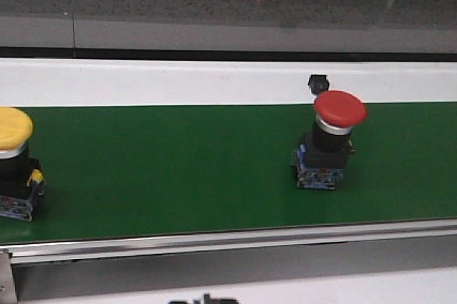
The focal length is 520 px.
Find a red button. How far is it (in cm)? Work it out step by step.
Position in the image: (338, 108)
Endpoints: (317, 97), (363, 120)
Span in pixels = √((363 − 317)² + (120 − 97)²) = 51 px
True span ≈ 3.7 cm
Distance from the camera = focal length × true span ÷ span in pixels = 520 × 3.7 ÷ 51 = 37.7 cm
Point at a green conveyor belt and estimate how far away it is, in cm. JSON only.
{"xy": [163, 168], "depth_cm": 42.0}
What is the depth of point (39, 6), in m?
0.569
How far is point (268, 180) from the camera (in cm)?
42.3
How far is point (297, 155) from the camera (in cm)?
41.3
